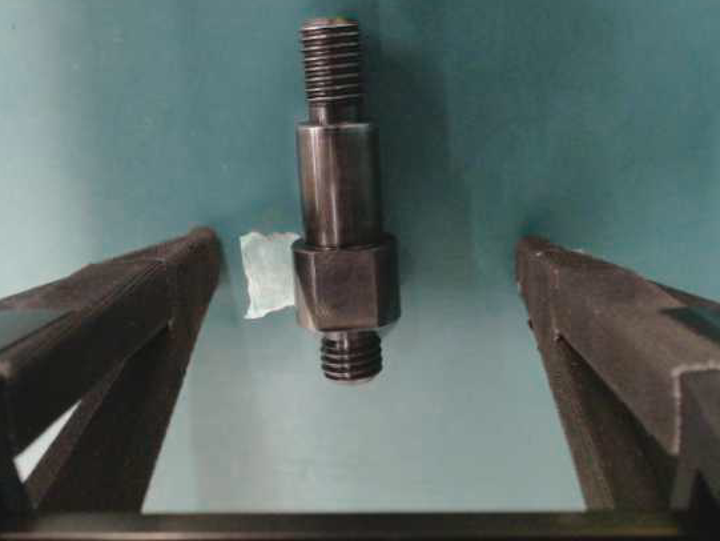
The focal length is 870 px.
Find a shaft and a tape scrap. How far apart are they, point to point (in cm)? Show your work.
Shaft: at (338, 236), depth ≈ 16.1 cm
Tape scrap: at (269, 273), depth ≈ 16.6 cm
Gap in the image plane ≈ 1.5 cm
Depth gap = 16.6 − 16.1 = 0.5 cm
Distance = √(gap in the image plane² + depth gap²) = √(1.5² + 0.5²) = 1.6 cm
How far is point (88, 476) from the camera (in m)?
0.12
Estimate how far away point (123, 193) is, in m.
0.16
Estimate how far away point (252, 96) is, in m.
0.16
